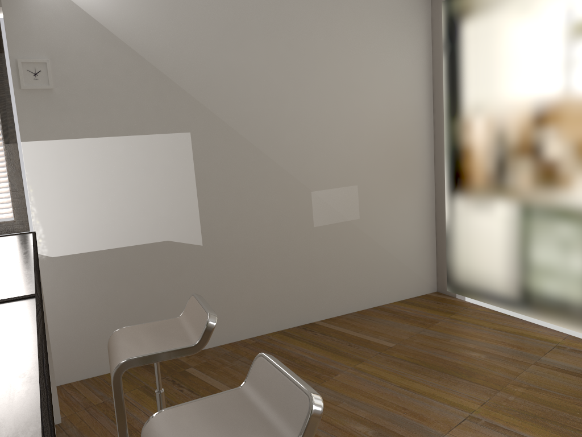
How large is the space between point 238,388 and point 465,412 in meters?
1.68

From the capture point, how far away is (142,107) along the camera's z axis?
3490 mm

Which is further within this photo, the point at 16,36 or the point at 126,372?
the point at 126,372

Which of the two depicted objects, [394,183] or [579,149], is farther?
[394,183]

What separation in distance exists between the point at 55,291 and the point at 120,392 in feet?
5.48

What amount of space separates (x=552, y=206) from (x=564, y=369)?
3.84 feet

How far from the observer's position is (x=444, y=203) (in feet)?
15.5

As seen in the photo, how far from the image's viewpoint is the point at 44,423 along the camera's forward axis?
77 cm

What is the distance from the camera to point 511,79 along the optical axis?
12.7 feet

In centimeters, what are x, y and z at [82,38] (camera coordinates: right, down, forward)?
(-136, -117, 327)

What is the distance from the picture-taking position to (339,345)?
3.80 m

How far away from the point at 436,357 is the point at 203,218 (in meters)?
1.94

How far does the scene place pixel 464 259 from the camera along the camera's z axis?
454 cm

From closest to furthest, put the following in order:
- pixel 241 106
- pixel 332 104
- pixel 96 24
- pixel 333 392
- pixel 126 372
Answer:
pixel 333 392, pixel 96 24, pixel 126 372, pixel 241 106, pixel 332 104

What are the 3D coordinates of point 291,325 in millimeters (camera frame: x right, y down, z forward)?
(2, 897, 4222)

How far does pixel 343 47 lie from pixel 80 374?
3.20 meters

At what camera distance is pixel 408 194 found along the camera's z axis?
4654mm

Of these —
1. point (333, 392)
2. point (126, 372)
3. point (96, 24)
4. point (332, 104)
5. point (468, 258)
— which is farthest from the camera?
point (468, 258)

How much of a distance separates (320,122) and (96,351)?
2.43 m

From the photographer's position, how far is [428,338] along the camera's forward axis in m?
3.83

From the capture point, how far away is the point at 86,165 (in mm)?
3362

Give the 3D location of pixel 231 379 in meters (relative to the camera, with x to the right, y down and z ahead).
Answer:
(-0.40, 1.07, 3.35)

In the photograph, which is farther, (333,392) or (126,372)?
(126,372)
